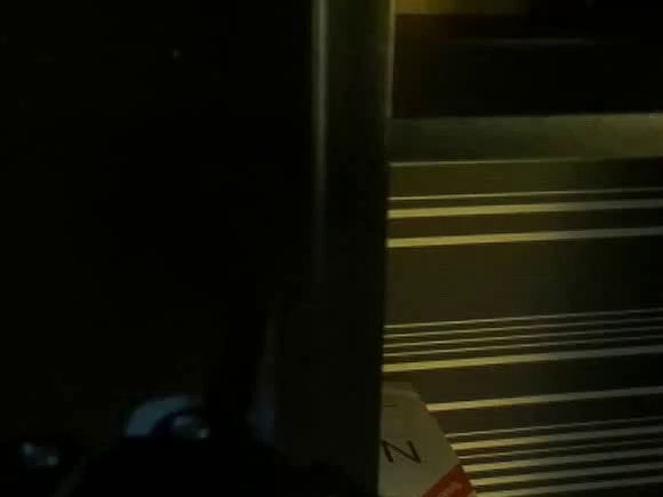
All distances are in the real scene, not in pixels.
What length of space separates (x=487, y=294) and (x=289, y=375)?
24.9 centimetres

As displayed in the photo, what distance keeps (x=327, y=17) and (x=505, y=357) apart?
0.30 meters

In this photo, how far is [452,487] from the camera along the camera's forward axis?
0.32m

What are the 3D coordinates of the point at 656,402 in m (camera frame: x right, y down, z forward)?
(0.178, 0.085, 0.457)

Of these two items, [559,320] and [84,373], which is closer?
[84,373]

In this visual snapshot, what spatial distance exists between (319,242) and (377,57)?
0.04 m

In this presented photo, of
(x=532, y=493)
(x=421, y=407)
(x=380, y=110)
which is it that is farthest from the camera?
(x=532, y=493)

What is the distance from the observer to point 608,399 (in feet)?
1.48

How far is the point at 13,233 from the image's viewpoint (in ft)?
0.56

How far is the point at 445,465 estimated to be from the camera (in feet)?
1.10

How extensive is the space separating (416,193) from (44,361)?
0.24 metres

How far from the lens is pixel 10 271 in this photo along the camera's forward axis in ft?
0.57

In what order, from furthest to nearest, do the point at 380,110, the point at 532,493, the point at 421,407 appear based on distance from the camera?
the point at 532,493, the point at 421,407, the point at 380,110

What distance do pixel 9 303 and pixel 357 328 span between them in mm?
74

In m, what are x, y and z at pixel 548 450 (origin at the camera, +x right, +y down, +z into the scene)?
(0.119, 0.111, 0.457)

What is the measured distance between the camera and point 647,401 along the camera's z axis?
45.6cm

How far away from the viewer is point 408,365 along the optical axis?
1.396 ft

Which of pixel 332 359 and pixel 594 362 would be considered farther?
pixel 594 362

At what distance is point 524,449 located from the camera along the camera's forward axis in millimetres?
454

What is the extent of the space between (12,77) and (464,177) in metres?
0.26

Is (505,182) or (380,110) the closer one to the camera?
(380,110)

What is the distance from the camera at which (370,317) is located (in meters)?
0.18

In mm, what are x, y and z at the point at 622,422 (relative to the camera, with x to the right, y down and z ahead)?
(160, 96, 458)
